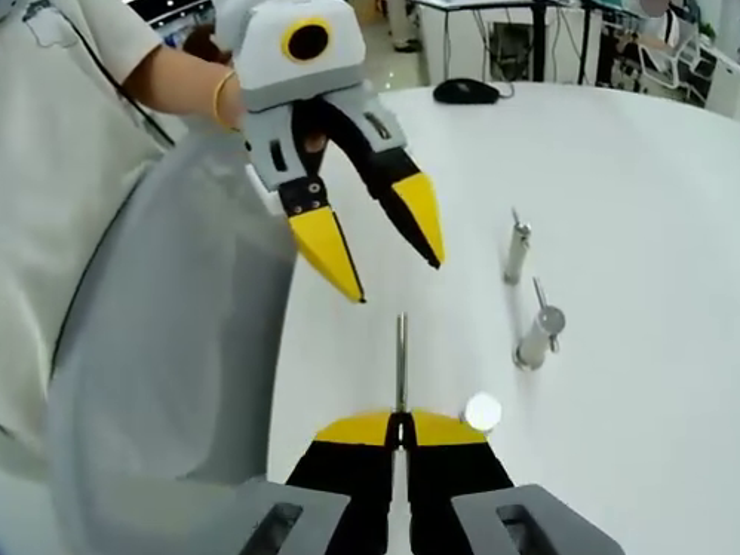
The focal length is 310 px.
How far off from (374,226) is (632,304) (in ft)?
0.867

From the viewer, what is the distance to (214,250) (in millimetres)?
283

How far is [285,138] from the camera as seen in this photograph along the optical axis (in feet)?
0.512

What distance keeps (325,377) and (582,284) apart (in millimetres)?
232

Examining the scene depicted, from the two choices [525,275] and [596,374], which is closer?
[596,374]

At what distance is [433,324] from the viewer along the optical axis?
9.66 inches

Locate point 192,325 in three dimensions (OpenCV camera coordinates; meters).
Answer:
(-0.160, 0.043, 0.248)

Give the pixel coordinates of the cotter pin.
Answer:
(401, 349)

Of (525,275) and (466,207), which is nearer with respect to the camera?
(525,275)

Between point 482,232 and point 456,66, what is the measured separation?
6.616 ft

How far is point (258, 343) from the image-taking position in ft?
1.001

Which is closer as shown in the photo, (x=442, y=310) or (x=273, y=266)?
(x=442, y=310)

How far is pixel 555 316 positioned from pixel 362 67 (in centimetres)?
19.0

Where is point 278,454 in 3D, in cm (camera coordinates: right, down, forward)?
(-7.4, 13.7, 21.0)

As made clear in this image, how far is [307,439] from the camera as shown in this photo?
0.214 m

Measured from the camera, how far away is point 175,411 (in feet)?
0.706

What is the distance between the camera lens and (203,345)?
25.4 centimetres

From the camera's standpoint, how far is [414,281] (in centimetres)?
27.3
